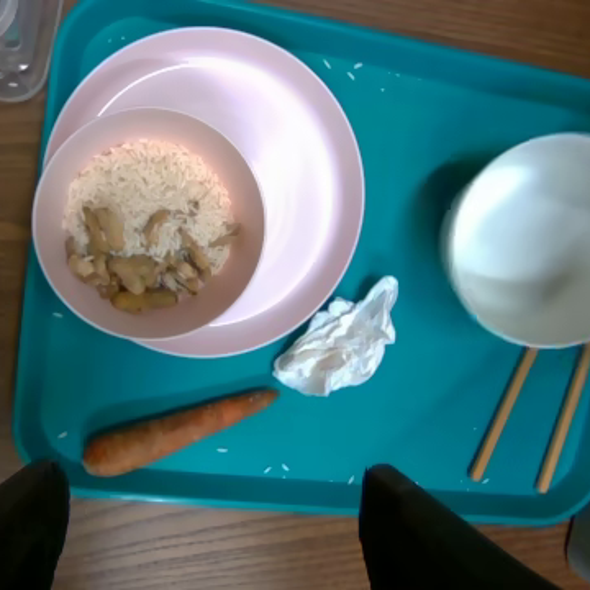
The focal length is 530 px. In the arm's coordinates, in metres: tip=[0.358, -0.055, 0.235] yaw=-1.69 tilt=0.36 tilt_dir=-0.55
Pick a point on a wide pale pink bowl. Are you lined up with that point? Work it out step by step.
Wide pale pink bowl: at (140, 123)
Going straight down, the gripper lands at: (155, 307)
Error right in the picture ≈ -0.009 m
Error up in the picture ≈ 0.100 m
Picture right, in the arm's axes = (cos(yaw), sin(yaw)) = (cos(-1.69), sin(-1.69)) = (-0.119, -0.993)
Picture up, in the arm's axes = (-sin(yaw), cos(yaw)) = (0.993, -0.119)
Move = error right · picture right + error up · picture up = -0.009 · (-0.119, -0.993) + 0.100 · (0.993, -0.119) = (0.100, -0.003) m
New position = tip + move = (0.358, -0.055) + (0.100, -0.003) = (0.458, -0.058) m
Length of the move = √(0.100² + (-0.003)²) = 0.100 m
Lined up (within 0.02 m)? 0.100 ≥ 0.02, so no
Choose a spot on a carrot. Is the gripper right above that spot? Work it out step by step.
Carrot: at (133, 444)
Going straight down, the gripper lands at: (155, 307)
Error right in the picture ≈ -0.013 m
Error up in the picture ≈ -0.085 m
Picture right, in the arm's axes = (cos(yaw), sin(yaw)) = (cos(-1.69), sin(-1.69)) = (-0.119, -0.993)
Picture up, in the arm's axes = (-sin(yaw), cos(yaw)) = (0.993, -0.119)
Move = error right · picture right + error up · picture up = -0.013 · (-0.119, -0.993) + (-0.085) · (0.993, -0.119) = (-0.083, 0.023) m
New position = tip + move = (0.358, -0.055) + (-0.083, 0.023) = (0.275, -0.032) m
Length of the move = √((-0.083)² + 0.023²) = 0.086 m
Lined up (within 0.02 m)? 0.086 ≥ 0.02, so no
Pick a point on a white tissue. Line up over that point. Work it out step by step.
White tissue: at (333, 358)
Going straight down, the gripper lands at: (155, 307)
Error right in the picture ≈ 0.110 m
Error up in the picture ≈ -0.033 m
Picture right, in the arm's axes = (cos(yaw), sin(yaw)) = (cos(-1.69), sin(-1.69)) = (-0.119, -0.993)
Picture up, in the arm's axes = (-sin(yaw), cos(yaw)) = (0.993, -0.119)
Move = error right · picture right + error up · picture up = 0.110 · (-0.119, -0.993) + (-0.033) · (0.993, -0.119) = (-0.046, -0.105) m
New position = tip + move = (0.358, -0.055) + (-0.046, -0.105) = (0.312, -0.160) m
Length of the move = √((-0.046)² + (-0.105)²) = 0.115 m
Lined up already (within 0.02 m)? 0.115 ≥ 0.02, so no
